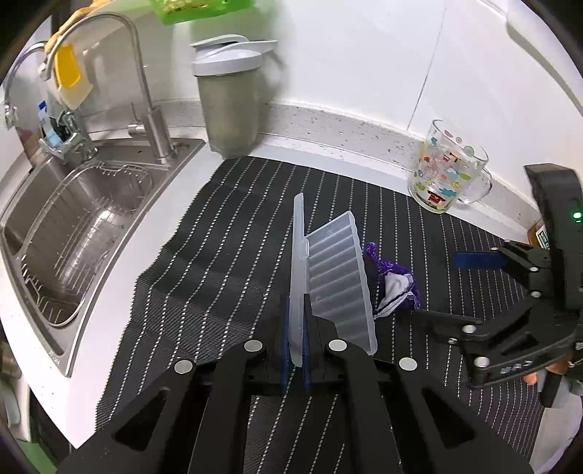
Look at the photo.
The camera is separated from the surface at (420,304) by 20.1 centimeters.
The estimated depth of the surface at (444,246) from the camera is 24.3 centimeters.
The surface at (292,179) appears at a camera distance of 27.9 centimeters.
